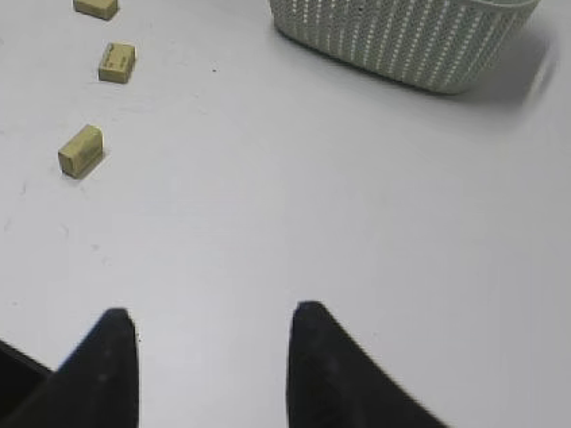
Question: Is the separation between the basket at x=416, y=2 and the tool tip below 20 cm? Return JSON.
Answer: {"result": false}

